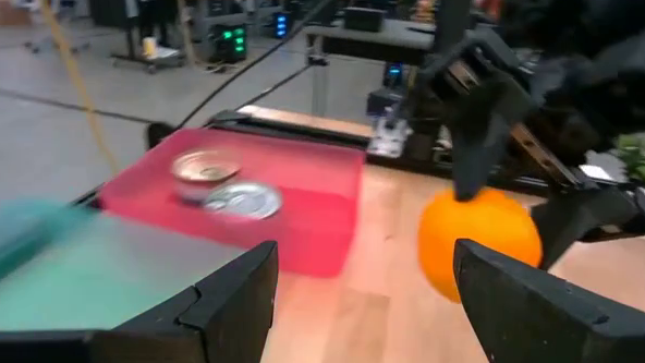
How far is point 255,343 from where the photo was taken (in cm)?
8.4

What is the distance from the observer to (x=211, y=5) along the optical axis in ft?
13.915

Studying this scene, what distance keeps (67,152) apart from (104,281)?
2.418 metres

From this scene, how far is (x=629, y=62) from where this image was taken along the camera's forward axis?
195mm

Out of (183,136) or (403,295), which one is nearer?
(403,295)

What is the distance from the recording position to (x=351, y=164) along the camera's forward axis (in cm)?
47.7

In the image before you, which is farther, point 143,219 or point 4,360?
point 143,219

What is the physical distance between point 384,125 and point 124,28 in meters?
4.356

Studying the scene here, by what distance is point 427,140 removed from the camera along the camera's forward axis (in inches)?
21.96

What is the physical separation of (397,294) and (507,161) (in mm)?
162

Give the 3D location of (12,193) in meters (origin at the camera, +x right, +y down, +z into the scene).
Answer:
(-1.589, 0.062, 1.841)

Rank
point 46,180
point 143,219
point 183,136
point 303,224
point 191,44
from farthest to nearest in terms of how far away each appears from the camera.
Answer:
point 191,44
point 46,180
point 183,136
point 303,224
point 143,219

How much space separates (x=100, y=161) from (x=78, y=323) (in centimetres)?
224.1

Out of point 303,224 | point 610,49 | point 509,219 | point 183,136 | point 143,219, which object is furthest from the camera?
point 183,136

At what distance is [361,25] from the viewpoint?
97.7 centimetres

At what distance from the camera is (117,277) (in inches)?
13.15

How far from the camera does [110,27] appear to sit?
4.518 metres

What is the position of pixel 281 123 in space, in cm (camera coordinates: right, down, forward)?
(-7.6, -10.7, 66.6)

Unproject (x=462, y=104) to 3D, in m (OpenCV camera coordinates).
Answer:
(0.093, -0.051, 0.232)

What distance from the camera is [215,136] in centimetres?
49.7

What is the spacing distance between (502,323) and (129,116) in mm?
3173

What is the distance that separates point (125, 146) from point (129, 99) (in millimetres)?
899
